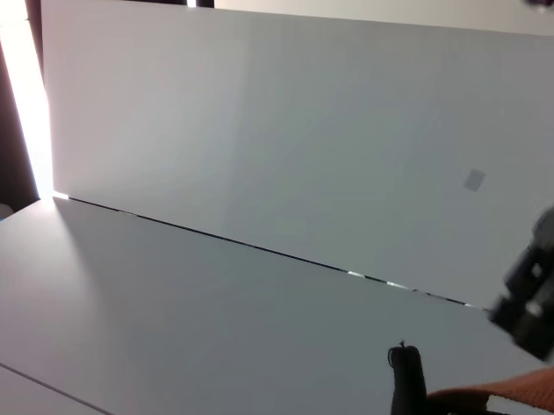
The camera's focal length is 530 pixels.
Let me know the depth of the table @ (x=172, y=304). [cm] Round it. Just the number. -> 71
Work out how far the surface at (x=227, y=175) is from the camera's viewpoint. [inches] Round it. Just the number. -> 32
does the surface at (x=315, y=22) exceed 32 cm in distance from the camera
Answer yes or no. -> Yes.
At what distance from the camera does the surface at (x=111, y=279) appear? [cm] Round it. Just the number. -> 75
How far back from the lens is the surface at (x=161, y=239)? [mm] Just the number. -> 860
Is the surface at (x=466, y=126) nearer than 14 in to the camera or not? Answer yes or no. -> No.
